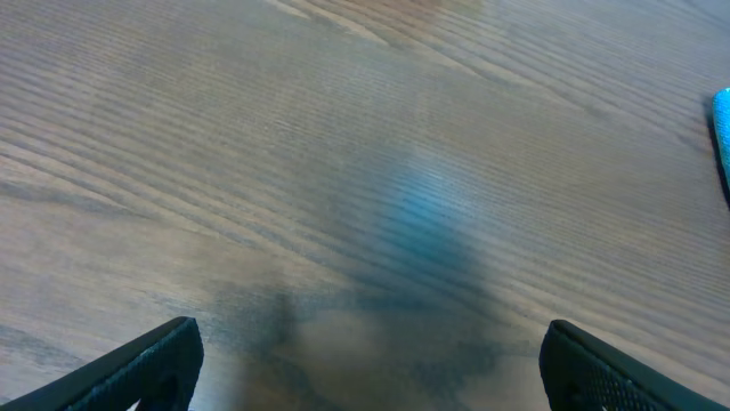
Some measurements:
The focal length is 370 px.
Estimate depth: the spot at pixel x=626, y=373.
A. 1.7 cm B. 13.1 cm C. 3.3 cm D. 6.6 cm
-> D
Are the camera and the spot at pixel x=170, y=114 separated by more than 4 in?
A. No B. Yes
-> B
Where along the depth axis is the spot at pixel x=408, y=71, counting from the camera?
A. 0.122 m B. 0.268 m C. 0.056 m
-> B
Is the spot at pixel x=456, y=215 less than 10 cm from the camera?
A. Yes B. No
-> B
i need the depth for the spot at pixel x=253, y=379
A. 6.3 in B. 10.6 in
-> A
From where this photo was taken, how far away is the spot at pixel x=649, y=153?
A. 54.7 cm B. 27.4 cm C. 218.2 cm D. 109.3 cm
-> B
